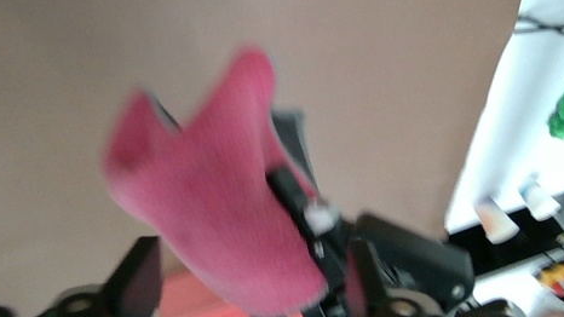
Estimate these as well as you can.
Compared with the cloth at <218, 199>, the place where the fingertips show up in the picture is lower.
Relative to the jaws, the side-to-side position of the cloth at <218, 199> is 0.019 meters left.
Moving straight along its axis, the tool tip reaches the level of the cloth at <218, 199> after 0.050 meters.
